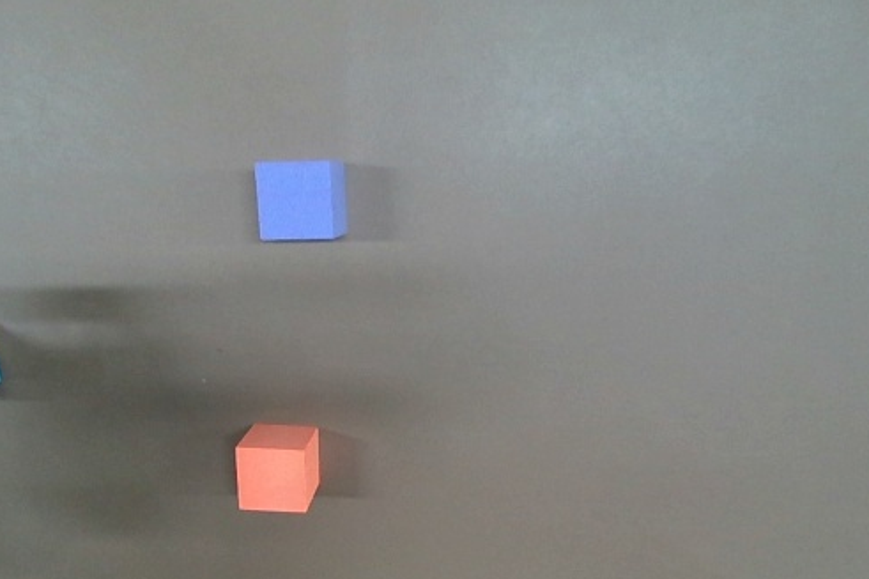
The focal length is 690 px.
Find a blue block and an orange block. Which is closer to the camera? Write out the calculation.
Blue block: pixel (301, 195), depth ≈ 53.1 cm
Orange block: pixel (278, 454), depth ≈ 59.7 cm
Compare the depths: 53.1 < 59.7
Answer: blue block
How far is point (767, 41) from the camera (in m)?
0.526
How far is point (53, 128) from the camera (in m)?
0.589
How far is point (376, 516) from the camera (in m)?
0.671
